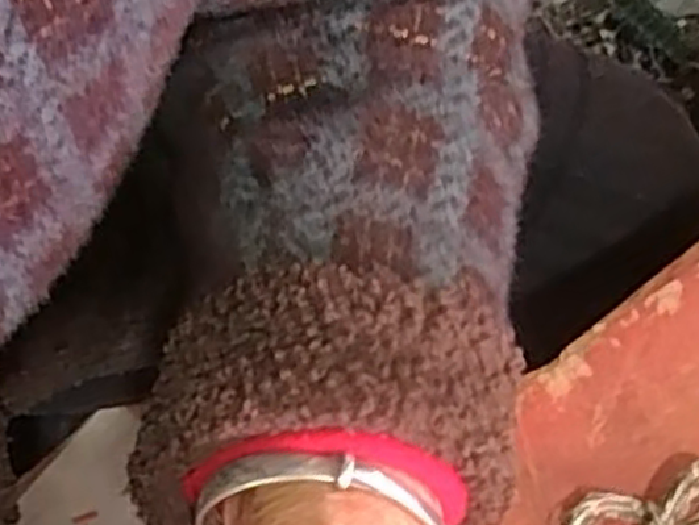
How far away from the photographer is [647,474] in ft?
0.893

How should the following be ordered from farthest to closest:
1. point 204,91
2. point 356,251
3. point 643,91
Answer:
point 643,91 → point 204,91 → point 356,251

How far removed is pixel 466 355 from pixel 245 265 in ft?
0.195

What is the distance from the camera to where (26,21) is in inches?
8.08

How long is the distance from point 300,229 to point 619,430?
10.7 centimetres

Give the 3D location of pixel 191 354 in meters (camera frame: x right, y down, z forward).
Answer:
(-0.038, 0.022, 0.239)

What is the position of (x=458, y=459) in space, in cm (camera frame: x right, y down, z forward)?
(2.4, 4.3, 21.8)

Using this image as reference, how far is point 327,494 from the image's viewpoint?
20.7cm

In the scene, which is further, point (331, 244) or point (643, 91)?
point (643, 91)

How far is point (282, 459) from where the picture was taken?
8.40 inches

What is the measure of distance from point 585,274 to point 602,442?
0.099 m

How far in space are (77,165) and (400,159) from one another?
0.081m

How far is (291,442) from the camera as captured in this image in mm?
214

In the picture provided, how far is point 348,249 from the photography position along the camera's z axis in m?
0.243

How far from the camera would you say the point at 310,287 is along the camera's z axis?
9.04 inches

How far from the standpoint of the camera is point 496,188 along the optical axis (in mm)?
277

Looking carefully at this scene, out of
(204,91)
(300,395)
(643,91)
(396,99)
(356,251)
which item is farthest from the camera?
(643,91)

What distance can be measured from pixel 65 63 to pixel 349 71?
8.7 centimetres

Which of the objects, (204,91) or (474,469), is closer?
(474,469)

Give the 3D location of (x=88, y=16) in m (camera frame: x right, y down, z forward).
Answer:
(-0.056, -0.053, 0.214)

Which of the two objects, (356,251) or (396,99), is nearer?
(356,251)

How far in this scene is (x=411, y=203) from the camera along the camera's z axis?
25.3 centimetres

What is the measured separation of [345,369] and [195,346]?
0.144 ft
